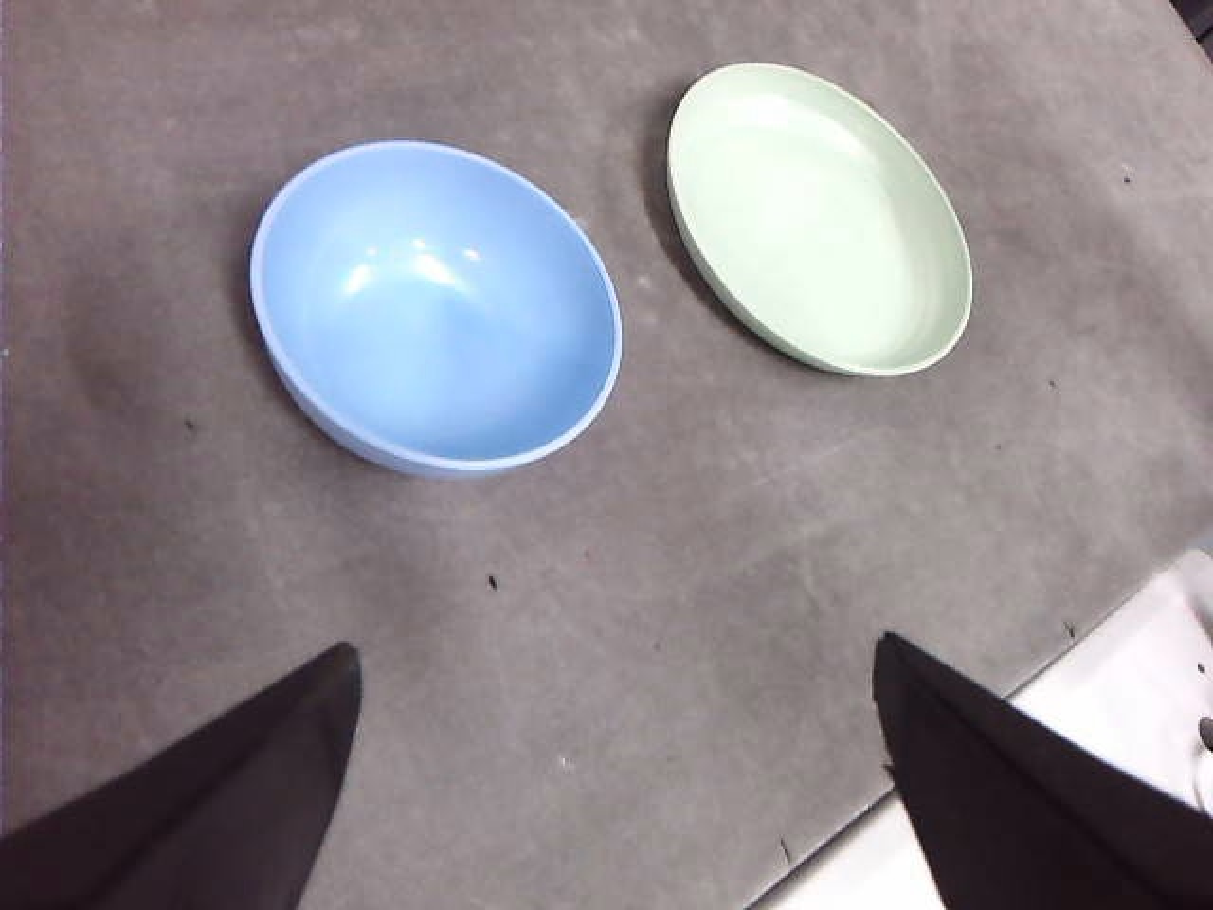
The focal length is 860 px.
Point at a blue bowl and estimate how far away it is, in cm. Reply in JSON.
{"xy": [436, 304], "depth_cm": 36.3}
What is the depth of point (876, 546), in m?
0.43
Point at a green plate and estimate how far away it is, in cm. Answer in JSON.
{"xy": [819, 226], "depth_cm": 50.4}
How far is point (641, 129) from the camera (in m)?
0.47
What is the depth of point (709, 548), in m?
0.39
